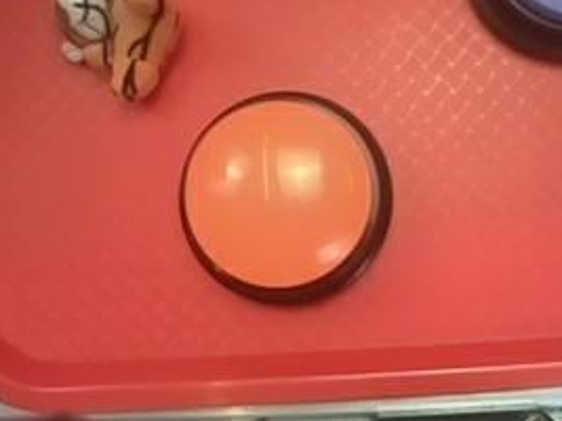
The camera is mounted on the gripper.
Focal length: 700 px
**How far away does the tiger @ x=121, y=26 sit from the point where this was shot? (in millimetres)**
Approx. 317 millimeters

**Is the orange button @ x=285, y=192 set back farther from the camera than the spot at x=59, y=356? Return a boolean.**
False

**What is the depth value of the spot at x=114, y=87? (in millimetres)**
Approx. 325 millimeters

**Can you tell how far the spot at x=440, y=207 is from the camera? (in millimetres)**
Approx. 310 millimeters

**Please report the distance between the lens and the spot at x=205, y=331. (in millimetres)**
Approx. 323 millimeters

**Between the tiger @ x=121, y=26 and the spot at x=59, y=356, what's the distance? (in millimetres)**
Approx. 152 millimeters

